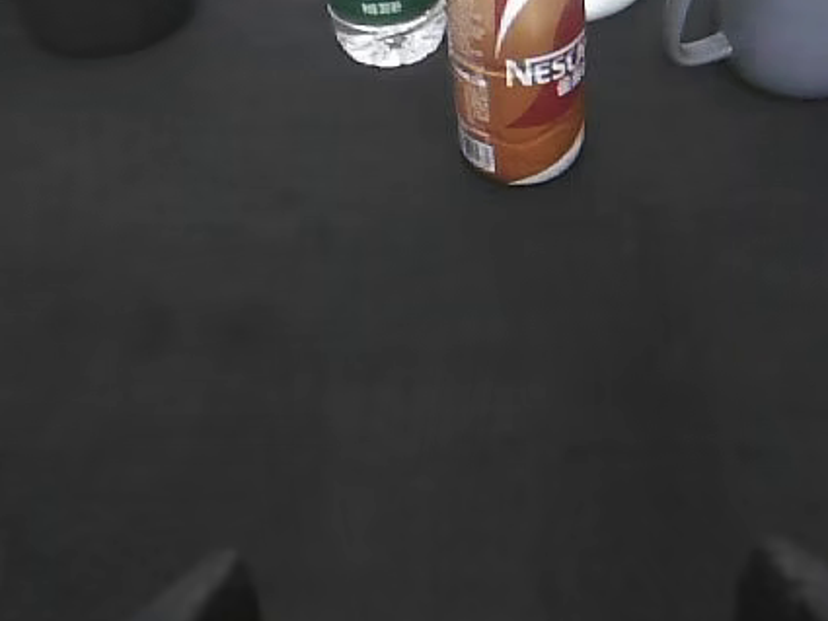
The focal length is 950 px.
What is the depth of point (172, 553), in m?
0.30
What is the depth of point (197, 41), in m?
0.48
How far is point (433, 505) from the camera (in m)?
0.30
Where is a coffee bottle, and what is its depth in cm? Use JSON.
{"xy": [517, 82], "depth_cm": 36.4}
